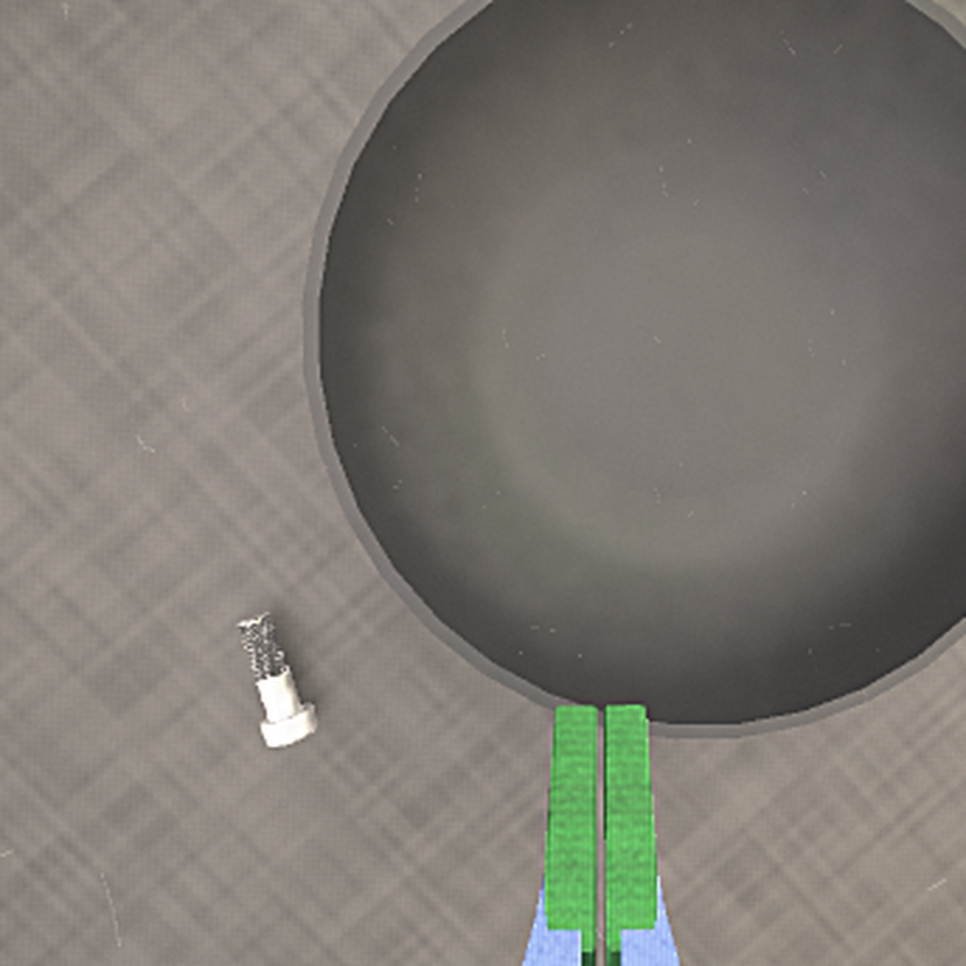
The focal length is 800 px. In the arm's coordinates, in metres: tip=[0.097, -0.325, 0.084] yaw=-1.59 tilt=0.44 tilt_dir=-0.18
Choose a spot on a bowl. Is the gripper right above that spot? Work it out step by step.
Bowl: at (700, 346)
Going straight down, the gripper lands at: (581, 654)
Gap right in the picture: about 0.031 m
Gap up in the picture: about 0.071 m
Picture right, in the arm's axes = (cos(yaw), sin(yaw)) = (cos(-1.59), sin(-1.59)) = (-0.019, -1.000)
Picture up, in the arm's axes = (-sin(yaw), cos(yaw)) = (1.000, -0.019)
Move = gap right * picture right + gap up * picture up = 0.031 * (-0.019, -1.000) + 0.071 * (1.000, -0.019) = (0.070, -0.032) m
New position = tip + move = (0.097, -0.325) + (0.070, -0.032) = (0.167, -0.357) m
Length of the move = sqrt(0.070^2 + (-0.032)^2) = 0.077 m
Lined up (within 0.02 m)? 0.077 >= 0.02, so no
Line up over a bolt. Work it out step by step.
Bolt: at (276, 686)
Going straight down, the gripper lands at: (581, 654)
Gap right in the picture: about -0.072 m
Gap up in the picture: about -0.011 m
Picture right, in the arm's axes = (cos(yaw), sin(yaw)) = (cos(-1.59), sin(-1.59)) = (-0.019, -1.000)
Picture up, in the arm's axes = (-sin(yaw), cos(yaw)) = (1.000, -0.019)
Move = gap right * picture right + gap up * picture up = -0.072 * (-0.019, -1.000) + (-0.011) * (1.000, -0.019) = (-0.010, 0.072) m
New position = tip + move = (0.097, -0.325) + (-0.010, 0.072) = (0.087, -0.253) m
Length of the move = sqrt((-0.010)^2 + 0.072^2) = 0.073 m
Already lined up (within 0.02 m)? 0.073 >= 0.02, so no
